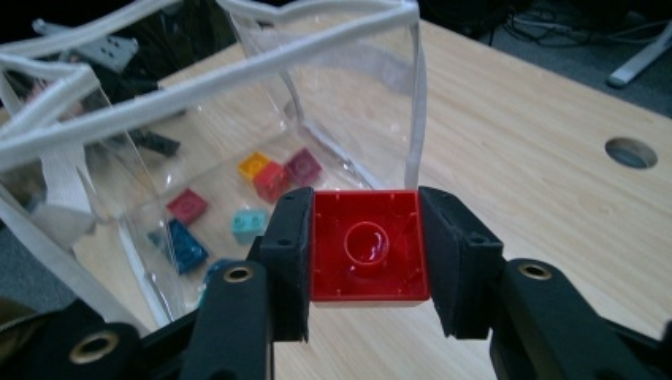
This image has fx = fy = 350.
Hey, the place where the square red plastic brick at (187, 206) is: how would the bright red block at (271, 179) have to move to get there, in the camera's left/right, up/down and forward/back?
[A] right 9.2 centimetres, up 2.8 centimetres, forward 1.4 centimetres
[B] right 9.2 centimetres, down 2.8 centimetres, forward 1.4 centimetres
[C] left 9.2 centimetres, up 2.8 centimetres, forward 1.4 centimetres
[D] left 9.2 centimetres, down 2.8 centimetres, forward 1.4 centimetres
D
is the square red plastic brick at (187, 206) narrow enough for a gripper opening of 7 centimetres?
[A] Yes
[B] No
A
